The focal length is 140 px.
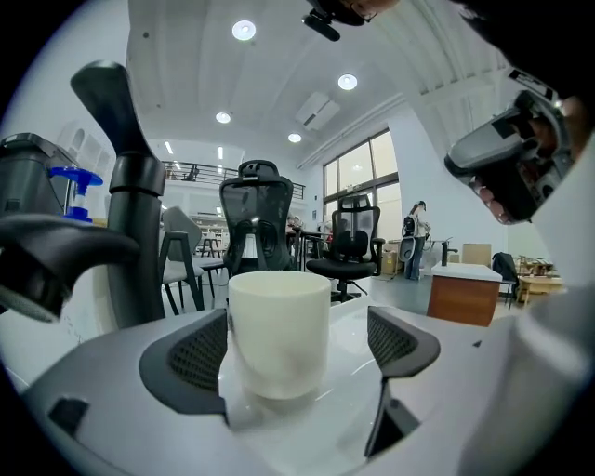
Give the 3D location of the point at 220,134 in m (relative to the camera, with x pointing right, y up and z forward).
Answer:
(-3.163, 4.214, 4.412)

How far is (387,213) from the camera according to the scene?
3.619 meters

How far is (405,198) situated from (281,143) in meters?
5.382

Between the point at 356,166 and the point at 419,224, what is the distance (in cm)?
337.4

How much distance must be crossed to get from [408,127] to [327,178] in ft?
11.724

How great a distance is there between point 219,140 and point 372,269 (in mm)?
6680

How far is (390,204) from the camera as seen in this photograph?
3546 mm

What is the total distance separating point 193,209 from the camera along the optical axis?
4.455 m

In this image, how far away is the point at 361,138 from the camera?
13.002ft

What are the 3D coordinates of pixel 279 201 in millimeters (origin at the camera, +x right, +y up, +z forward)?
(-131, 244, 873)

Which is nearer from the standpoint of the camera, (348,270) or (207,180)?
(348,270)

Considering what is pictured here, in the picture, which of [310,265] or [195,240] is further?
[310,265]

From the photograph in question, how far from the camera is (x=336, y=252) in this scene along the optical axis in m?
1.433

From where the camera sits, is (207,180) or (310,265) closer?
(310,265)

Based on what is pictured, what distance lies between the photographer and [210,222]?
5.047 m

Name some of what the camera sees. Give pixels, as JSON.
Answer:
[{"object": "cup", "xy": [278, 330]}]

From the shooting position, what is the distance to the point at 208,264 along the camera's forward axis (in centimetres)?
90.2

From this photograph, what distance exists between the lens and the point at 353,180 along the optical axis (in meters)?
4.577
